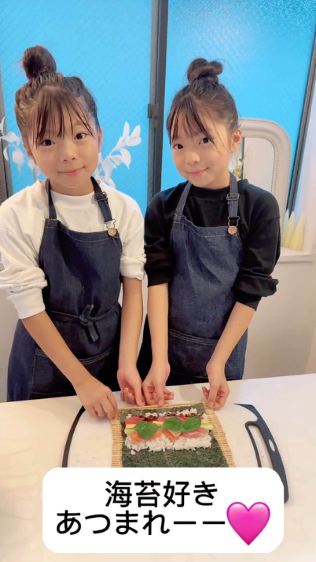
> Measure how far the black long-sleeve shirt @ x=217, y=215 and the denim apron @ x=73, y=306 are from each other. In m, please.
Just about 0.391 m.
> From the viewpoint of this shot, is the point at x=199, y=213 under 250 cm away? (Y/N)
Y.
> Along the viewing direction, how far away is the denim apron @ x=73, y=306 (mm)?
Looks like 1164 mm.
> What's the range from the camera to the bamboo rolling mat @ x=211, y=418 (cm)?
Approximately 109.7 cm.
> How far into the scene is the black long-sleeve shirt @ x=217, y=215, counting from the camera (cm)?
It's roughly 119.7 cm from the lens.
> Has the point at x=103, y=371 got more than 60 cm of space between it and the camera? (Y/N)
Y.
